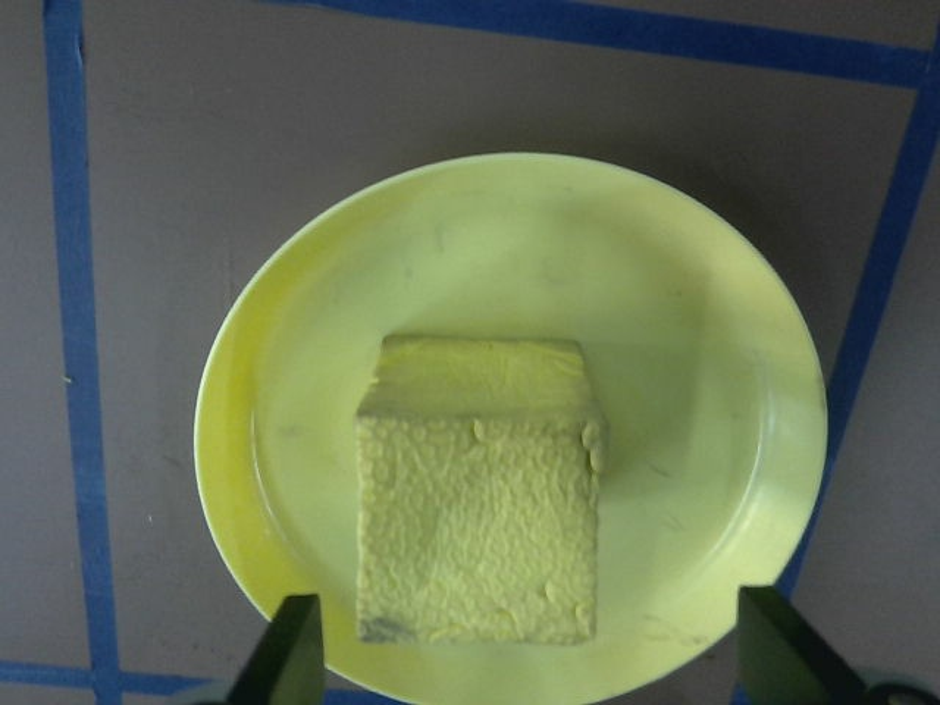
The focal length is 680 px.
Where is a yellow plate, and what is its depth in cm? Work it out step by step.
Location: (497, 246)
Endpoints: (196, 429), (824, 429)
Apparent size = 824 - 196 = 628 px
Real size ≈ 18.5 cm
Depth = focal length * real size / apparent size = 680 * 18.5 / 628 = 20.0 cm
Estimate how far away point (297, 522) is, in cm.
22.4
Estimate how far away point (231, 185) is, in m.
0.192
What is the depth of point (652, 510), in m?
0.227
